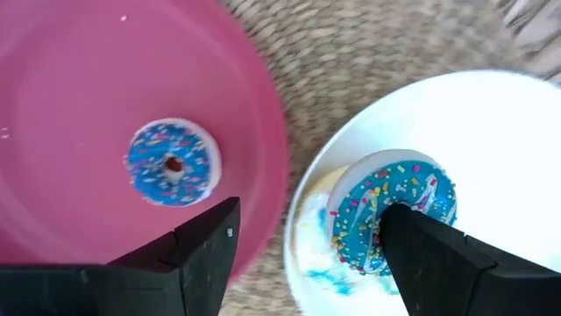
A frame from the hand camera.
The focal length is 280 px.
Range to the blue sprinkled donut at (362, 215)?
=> I'd say 9.8 cm.
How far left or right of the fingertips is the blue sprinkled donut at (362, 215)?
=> Estimate: 1.7 cm to the right.
